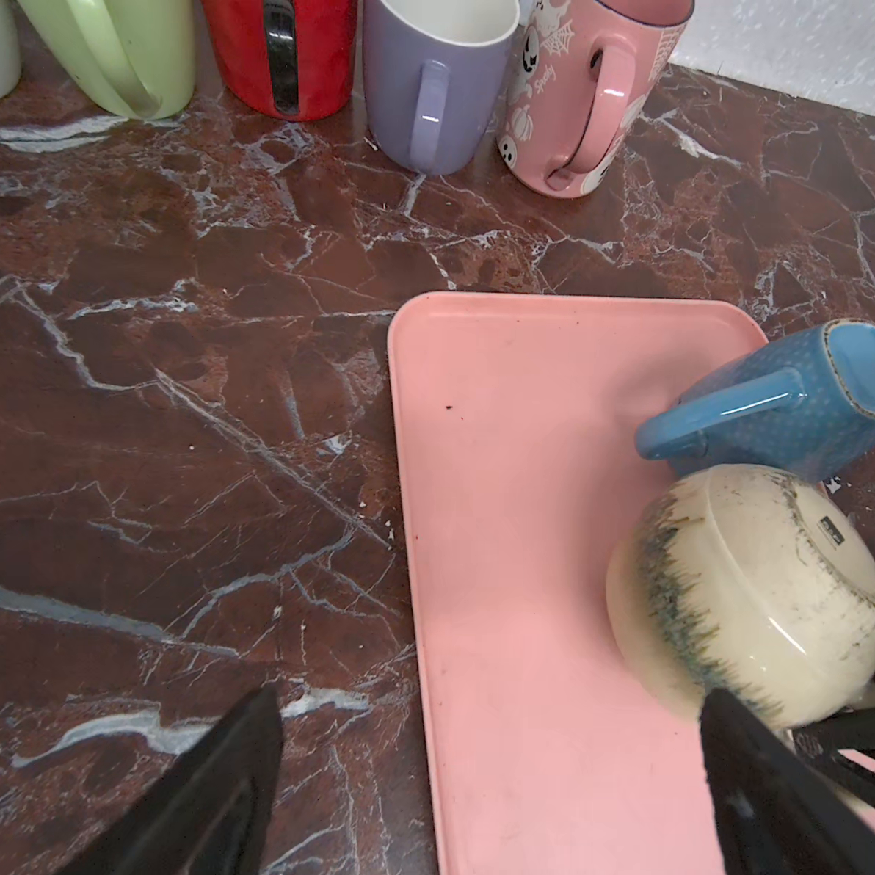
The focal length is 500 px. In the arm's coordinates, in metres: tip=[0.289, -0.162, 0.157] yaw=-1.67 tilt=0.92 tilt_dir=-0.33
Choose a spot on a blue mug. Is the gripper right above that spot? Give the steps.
Blue mug: pixel (795, 408)
Spot straight below the gripper: (396, 698)
Error right in the image: about 0.162 m
Error up in the image: about 0.112 m
Image right, in the arm's axes = (cos(yaw), sin(yaw)) = (cos(-1.67), sin(-1.67)) = (-0.099, -0.995)
Image up, in the arm's axes = (-sin(yaw), cos(yaw)) = (0.995, -0.099)
Move = error right * image right + error up * image up = 0.162 * (-0.099, -0.995) + 0.112 * (0.995, -0.099) = (0.095, -0.172) m
New position = tip + move = (0.289, -0.162) + (0.095, -0.172) = (0.384, -0.334) m
Length of the move = sqrt(0.095^2 + (-0.172)^2) = 0.196 m
Lined up (within 0.02 m)? 0.196 >= 0.02, so no
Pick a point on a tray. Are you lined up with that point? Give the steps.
Tray: pixel (569, 790)
Spot straight below the gripper: (396, 698)
Error right in the image: about 0.081 m
Error up in the image: about -0.037 m
Image right, in the arm's axes = (cos(yaw), sin(yaw)) = (cos(-1.67), sin(-1.67)) = (-0.099, -0.995)
Image up, in the arm's axes = (-sin(yaw), cos(yaw)) = (0.995, -0.099)
Move = error right * image right + error up * image up = 0.081 * (-0.099, -0.995) + (-0.037) * (0.995, -0.099) = (-0.045, -0.077) m
New position = tip + move = (0.289, -0.162) + (-0.045, -0.077) = (0.244, -0.239) m
Length of the move = sqrt((-0.045)^2 + (-0.077)^2) = 0.089 m
Lined up (within 0.02 m)? 0.089 >= 0.02, so no
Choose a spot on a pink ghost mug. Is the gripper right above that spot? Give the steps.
Pink ghost mug: pixel (594, 53)
Spot straight below the gripper: (396, 698)
Error right in the image: about 0.071 m
Error up in the image: about 0.294 m
Image right, in the arm's axes = (cos(yaw), sin(yaw)) = (cos(-1.67), sin(-1.67)) = (-0.099, -0.995)
Image up, in the arm's axes = (-sin(yaw), cos(yaw)) = (0.995, -0.099)
Move = error right * image right + error up * image up = 0.071 * (-0.099, -0.995) + 0.294 * (0.995, -0.099) = (0.286, -0.100) m
New position = tip + move = (0.289, -0.162) + (0.286, -0.100) = (0.575, -0.262) m
Length of the move = sqrt(0.286^2 + (-0.100)^2) = 0.303 m
Lined up (within 0.02 m)? 0.303 >= 0.02, so no
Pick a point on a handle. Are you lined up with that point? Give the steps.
Handle: pixel (672, 432)
Spot straight below the gripper: (396, 698)
Error right in the image: about 0.122 m
Error up in the image: about 0.113 m
Image right, in the arm's axes = (cos(yaw), sin(yaw)) = (cos(-1.67), sin(-1.67)) = (-0.099, -0.995)
Image up, in the arm's axes = (-sin(yaw), cos(yaw)) = (0.995, -0.099)
Move = error right * image right + error up * image up = 0.122 * (-0.099, -0.995) + 0.113 * (0.995, -0.099) = (0.100, -0.133) m
New position = tip + move = (0.289, -0.162) + (0.100, -0.133) = (0.389, -0.295) m
Length of the move = sqrt(0.100^2 + (-0.133)^2) = 0.166 m
Lined up (within 0.02 m)? 0.166 >= 0.02, so no
